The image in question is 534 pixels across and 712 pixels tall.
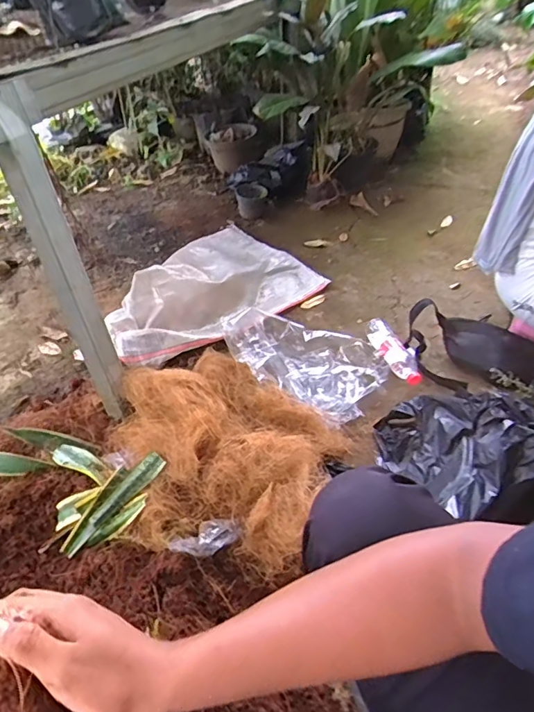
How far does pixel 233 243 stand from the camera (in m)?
1.740

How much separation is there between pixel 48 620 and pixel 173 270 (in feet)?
3.635

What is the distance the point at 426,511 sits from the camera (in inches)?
18.00

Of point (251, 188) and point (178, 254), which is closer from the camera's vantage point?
point (178, 254)

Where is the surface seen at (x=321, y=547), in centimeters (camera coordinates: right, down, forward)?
(5.0, 17.6, 45.5)

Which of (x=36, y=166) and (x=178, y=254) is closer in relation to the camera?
(x=36, y=166)

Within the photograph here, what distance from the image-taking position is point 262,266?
1.623 metres

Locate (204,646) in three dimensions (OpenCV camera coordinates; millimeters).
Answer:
(-45, 208, 355)

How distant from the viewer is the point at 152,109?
2.212 meters

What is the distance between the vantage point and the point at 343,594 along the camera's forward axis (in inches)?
13.68

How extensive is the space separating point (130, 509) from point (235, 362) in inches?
16.48

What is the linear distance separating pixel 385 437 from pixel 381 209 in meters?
1.219

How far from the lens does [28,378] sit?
1.296 meters

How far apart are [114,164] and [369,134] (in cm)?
116.4

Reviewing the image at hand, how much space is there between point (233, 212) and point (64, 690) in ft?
5.953

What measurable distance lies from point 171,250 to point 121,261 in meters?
0.178

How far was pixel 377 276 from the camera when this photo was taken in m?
1.597

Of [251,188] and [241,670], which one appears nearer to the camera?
[241,670]

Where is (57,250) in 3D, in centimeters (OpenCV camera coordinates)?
(-37.7, -19.1, 89.2)

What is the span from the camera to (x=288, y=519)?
2.803 feet

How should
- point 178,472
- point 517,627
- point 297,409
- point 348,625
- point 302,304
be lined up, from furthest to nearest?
point 302,304, point 297,409, point 178,472, point 348,625, point 517,627

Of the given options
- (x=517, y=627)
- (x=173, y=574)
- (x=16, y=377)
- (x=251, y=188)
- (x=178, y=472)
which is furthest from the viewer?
(x=251, y=188)

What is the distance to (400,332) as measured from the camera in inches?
56.14
